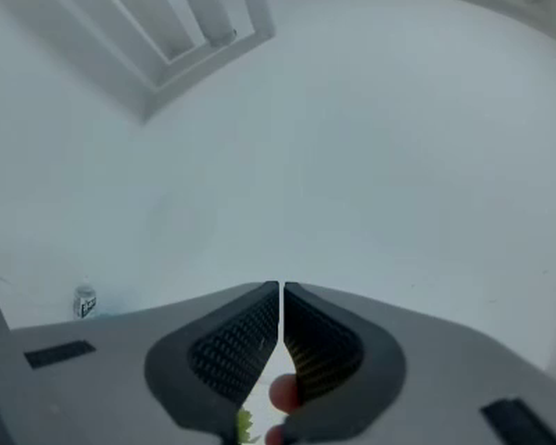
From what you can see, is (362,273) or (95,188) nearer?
(362,273)

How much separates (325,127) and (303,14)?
65.4 centimetres

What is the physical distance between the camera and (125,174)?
2.366 feet

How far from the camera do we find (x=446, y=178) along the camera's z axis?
0.51 meters

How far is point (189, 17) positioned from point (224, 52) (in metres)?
0.23

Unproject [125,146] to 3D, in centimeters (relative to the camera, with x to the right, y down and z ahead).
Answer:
(-62.4, -28.3, 71.2)

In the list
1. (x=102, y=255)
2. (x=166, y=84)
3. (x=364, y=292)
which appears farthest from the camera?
(x=166, y=84)

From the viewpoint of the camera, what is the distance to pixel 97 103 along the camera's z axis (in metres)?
0.53

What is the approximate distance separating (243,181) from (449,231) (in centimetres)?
62.0

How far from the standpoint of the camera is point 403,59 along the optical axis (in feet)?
1.86

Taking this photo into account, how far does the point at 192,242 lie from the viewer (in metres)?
0.63

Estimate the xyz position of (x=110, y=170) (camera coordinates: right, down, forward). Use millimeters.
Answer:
(-620, -167, 644)

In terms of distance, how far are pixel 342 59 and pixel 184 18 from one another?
71.7 centimetres

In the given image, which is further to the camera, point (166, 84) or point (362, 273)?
point (166, 84)

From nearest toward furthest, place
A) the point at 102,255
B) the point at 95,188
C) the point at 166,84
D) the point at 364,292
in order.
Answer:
the point at 364,292 < the point at 95,188 < the point at 102,255 < the point at 166,84

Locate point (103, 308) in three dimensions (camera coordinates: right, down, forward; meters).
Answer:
(-0.634, 0.339, 0.645)

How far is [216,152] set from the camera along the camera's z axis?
0.66m

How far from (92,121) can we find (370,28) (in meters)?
1.15

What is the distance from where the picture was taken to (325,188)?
57.6 centimetres

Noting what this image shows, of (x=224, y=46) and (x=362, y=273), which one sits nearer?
(x=362, y=273)

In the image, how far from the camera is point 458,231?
0.49 meters

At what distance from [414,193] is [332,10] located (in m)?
0.91

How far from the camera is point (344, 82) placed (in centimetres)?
60.0
